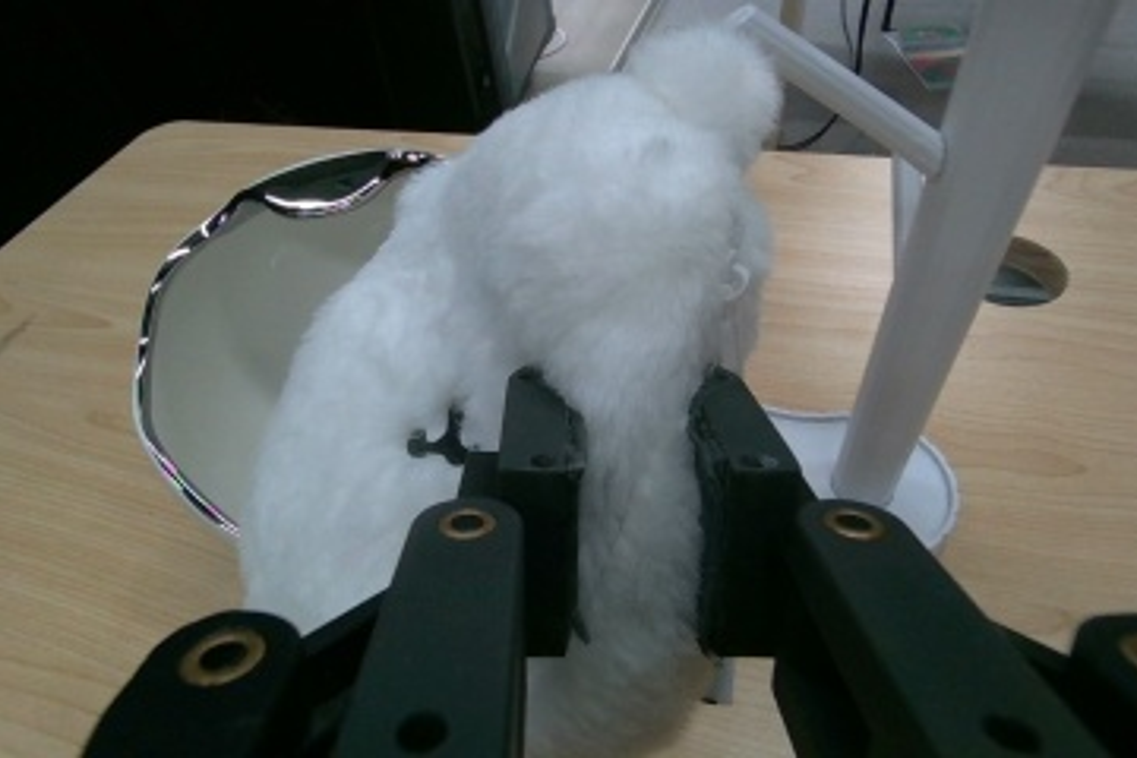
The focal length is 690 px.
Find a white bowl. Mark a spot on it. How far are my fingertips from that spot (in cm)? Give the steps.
Where the fingertips would meet: pixel (618, 418), depth ≈ 11.2 cm
White bowl: pixel (247, 276), depth ≈ 22.7 cm
Forward = object depth - fingertip depth = 22.7 - 11.2 = 11.5 cm
Right of the fingertips ≈ -11.3 cm
Down from the fingertips ≈ -4.0 cm
Distance = sqrt(forward^2 + right^2 + down^2) = sqrt(11.5^2 + (-11.3)^2 + (-4.0)^2) = 16.6 cm
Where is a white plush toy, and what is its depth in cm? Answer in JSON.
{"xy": [573, 260], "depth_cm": 9.1}
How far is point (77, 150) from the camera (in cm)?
105.0
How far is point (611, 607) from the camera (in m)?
0.086
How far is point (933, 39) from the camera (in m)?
1.767
